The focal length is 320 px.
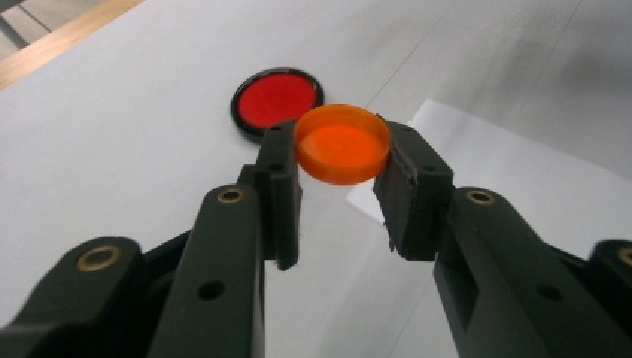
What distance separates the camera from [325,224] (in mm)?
189

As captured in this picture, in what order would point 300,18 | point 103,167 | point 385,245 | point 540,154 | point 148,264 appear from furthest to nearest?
1. point 300,18
2. point 103,167
3. point 540,154
4. point 385,245
5. point 148,264

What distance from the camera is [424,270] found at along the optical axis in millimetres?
169

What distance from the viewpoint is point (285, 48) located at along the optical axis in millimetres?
285

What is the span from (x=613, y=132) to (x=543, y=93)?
4.8cm

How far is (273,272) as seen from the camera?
6.97 inches

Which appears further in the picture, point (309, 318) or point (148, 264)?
point (309, 318)

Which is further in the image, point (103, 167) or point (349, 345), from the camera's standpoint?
point (103, 167)

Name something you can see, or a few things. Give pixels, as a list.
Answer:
- orange round cap (342, 143)

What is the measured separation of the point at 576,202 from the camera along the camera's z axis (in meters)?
0.181

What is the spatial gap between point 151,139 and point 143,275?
8.19 inches

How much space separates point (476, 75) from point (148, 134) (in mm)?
252

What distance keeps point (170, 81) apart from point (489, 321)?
0.292 meters

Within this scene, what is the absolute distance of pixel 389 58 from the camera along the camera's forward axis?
0.865 ft

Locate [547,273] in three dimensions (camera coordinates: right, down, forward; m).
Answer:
(0.037, 0.015, 0.052)

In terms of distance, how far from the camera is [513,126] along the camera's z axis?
21.4cm

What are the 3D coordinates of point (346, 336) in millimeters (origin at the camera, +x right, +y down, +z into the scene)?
(15, 76, 156)

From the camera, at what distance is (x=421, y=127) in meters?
0.221
